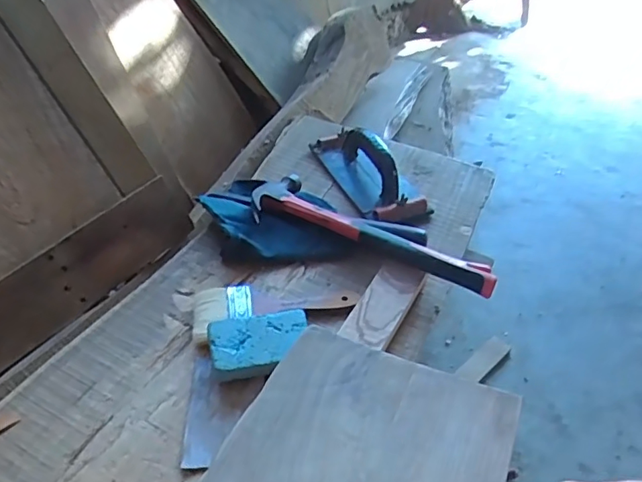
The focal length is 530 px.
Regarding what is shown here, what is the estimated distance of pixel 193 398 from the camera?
1.704 ft

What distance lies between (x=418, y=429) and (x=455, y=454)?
0.110 feet

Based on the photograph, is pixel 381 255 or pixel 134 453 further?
pixel 381 255

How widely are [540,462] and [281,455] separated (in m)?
0.585

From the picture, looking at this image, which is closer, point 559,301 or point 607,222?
point 559,301

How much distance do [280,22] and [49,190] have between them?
2.127 ft

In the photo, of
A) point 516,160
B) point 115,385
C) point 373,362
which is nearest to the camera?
point 373,362

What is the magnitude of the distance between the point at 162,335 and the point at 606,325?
84.3 centimetres

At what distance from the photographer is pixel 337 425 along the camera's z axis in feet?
1.352

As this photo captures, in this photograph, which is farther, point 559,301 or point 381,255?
point 559,301

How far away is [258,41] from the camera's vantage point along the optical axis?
1.031 metres

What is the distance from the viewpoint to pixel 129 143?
2.317 feet

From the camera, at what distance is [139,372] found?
21.40 inches

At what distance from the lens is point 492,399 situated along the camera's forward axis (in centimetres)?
43.1

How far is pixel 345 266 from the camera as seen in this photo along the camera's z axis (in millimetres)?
666

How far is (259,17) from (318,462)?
913 mm

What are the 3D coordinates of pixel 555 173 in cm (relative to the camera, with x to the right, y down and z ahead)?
(63.1, -18.1, 140.3)

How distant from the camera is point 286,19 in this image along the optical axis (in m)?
1.115

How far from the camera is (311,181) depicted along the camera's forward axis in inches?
31.46

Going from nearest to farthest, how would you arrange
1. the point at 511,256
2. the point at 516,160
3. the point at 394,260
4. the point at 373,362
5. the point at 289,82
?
the point at 373,362 < the point at 394,260 < the point at 289,82 < the point at 511,256 < the point at 516,160

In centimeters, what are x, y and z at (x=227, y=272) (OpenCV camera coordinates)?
(-11.4, 3.8, 65.8)

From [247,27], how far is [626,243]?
944mm

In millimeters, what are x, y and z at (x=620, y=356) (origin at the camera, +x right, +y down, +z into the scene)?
(543, 210, 943)
